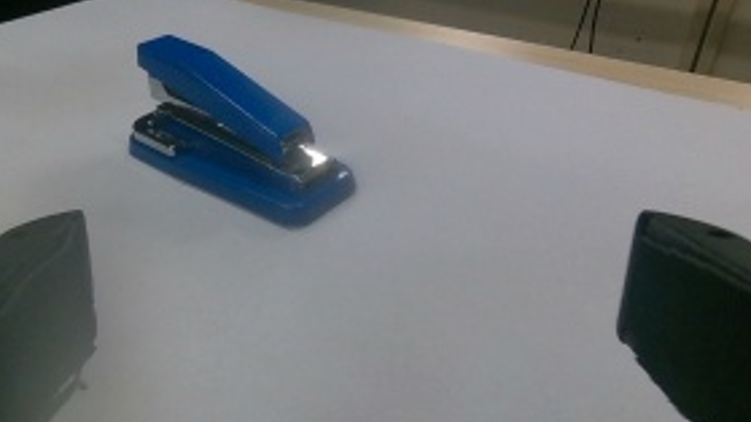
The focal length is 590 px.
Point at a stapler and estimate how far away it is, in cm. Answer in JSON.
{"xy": [224, 135], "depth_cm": 29.7}
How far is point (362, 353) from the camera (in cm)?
20.4
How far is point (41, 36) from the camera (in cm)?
53.7
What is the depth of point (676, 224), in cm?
7.6
